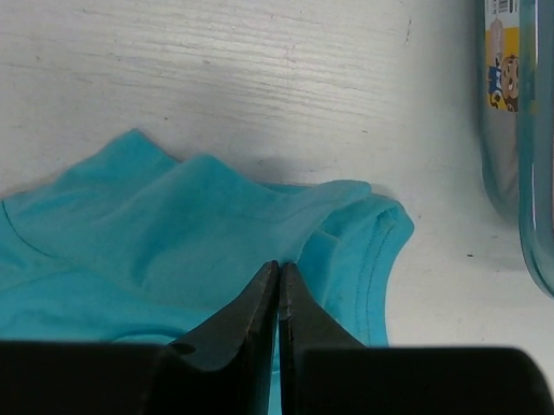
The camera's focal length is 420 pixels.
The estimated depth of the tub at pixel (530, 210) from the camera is 19 centimeters.
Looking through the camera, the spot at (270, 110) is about 24 centimeters away.
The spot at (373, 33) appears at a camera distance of 24 centimeters.
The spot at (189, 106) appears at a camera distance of 24 centimeters.
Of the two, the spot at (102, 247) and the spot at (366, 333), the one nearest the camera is the spot at (102, 247).
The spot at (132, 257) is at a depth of 24 centimeters.
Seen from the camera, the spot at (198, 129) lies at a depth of 24 centimeters.
